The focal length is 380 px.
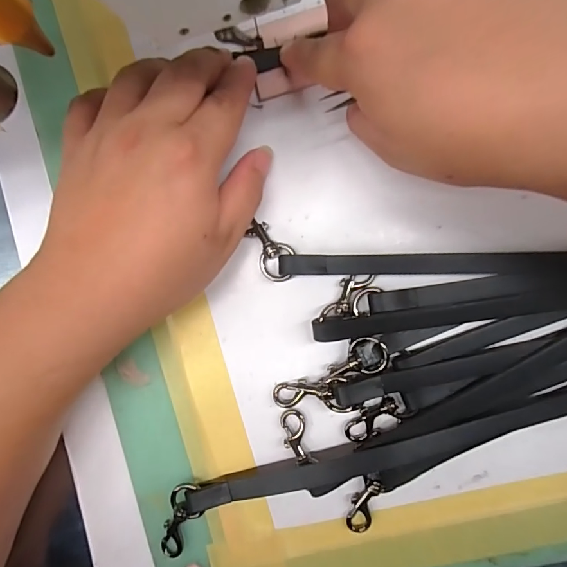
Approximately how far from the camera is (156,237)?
17.5 cm

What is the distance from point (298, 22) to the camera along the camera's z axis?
0.230 m

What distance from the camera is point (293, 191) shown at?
9.33 inches

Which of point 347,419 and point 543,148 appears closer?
point 543,148

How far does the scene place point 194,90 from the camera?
7.40 inches

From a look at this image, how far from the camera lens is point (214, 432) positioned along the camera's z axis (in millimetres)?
244

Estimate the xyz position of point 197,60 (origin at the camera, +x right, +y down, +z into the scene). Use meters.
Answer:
(-0.043, -0.112, 0.191)

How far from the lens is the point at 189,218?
179mm

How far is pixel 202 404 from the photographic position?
0.803 ft

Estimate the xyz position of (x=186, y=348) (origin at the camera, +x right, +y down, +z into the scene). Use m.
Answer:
(-0.061, 0.041, 0.243)

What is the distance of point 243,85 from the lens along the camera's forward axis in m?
0.210

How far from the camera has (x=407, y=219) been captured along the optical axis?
9.11 inches

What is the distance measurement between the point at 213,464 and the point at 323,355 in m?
0.100

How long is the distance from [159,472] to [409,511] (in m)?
0.158

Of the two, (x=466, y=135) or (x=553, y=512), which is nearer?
(x=466, y=135)

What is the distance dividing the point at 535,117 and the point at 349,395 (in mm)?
158

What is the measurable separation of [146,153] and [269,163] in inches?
3.12

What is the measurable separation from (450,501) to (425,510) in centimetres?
1.6

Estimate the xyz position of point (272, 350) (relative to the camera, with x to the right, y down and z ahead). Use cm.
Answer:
(-0.7, 4.2, 24.0)

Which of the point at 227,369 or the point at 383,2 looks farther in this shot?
the point at 227,369

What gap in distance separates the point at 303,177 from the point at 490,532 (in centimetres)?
24.3
